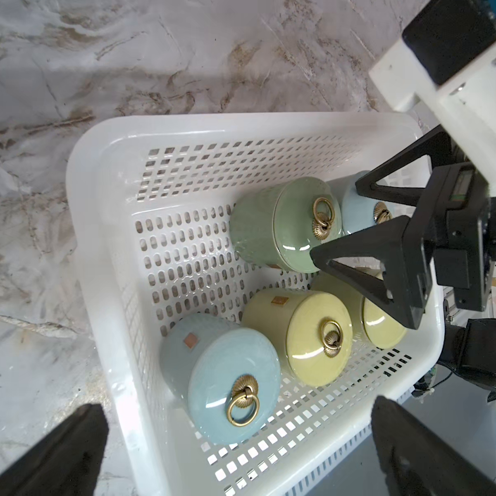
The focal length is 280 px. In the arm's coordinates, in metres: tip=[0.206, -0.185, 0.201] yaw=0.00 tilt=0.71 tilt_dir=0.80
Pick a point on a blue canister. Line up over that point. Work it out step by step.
Blue canister: at (220, 362)
Going straight down, the gripper lands at: (145, 330)
Error right in the image ≈ 0.040 m
Error up in the image ≈ -0.016 m
Image right, in the arm's axes = (cos(yaw), sin(yaw)) = (cos(0.00), sin(0.00)) = (1.000, 0.000)
Image up, in the arm's axes = (-sin(yaw), cos(yaw)) = (0.000, 1.000)
Move = error right * image right + error up * image up = 0.040 * (1.000, 0.000) + (-0.016) * (0.000, 1.000) = (0.040, -0.016) m
Goal = tip + move = (0.206, -0.185) + (0.040, -0.016) = (0.246, -0.201) m
Distance to move = sqrt(0.040^2 + (-0.016)^2) = 0.043 m
Lined up before the move (within 0.02 m)? 0.043 >= 0.02, so no
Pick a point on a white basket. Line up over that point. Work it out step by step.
White basket: at (159, 174)
Going straight down, the gripper lands at: (145, 330)
Error right in the image ≈ 0.003 m
Error up in the image ≈ 0.108 m
Image right, in the arm's axes = (cos(yaw), sin(yaw)) = (cos(0.00), sin(0.00)) = (1.000, 0.000)
Image up, in the arm's axes = (-sin(yaw), cos(yaw)) = (0.000, 1.000)
Move = error right * image right + error up * image up = 0.003 * (1.000, 0.000) + 0.108 * (0.000, 1.000) = (0.003, 0.108) m
Goal = tip + move = (0.206, -0.185) + (0.003, 0.108) = (0.209, -0.077) m
Distance to move = sqrt(0.003^2 + 0.108^2) = 0.108 m
Lined up before the move (within 0.02 m)? 0.108 >= 0.02, so no
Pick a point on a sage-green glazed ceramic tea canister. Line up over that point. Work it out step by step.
Sage-green glazed ceramic tea canister: at (286, 218)
Going straight down, the gripper lands at: (145, 330)
Error right in the image ≈ 0.100 m
Error up in the image ≈ 0.083 m
Image right, in the arm's axes = (cos(yaw), sin(yaw)) = (cos(0.00), sin(0.00)) = (1.000, 0.000)
Image up, in the arm's axes = (-sin(yaw), cos(yaw)) = (0.000, 1.000)
Move = error right * image right + error up * image up = 0.100 * (1.000, 0.000) + 0.083 * (0.000, 1.000) = (0.100, 0.083) m
Goal = tip + move = (0.206, -0.185) + (0.100, 0.083) = (0.306, -0.102) m
Distance to move = sqrt(0.100^2 + 0.083^2) = 0.130 m
Lined up before the move (within 0.02 m)? 0.130 >= 0.02, so no
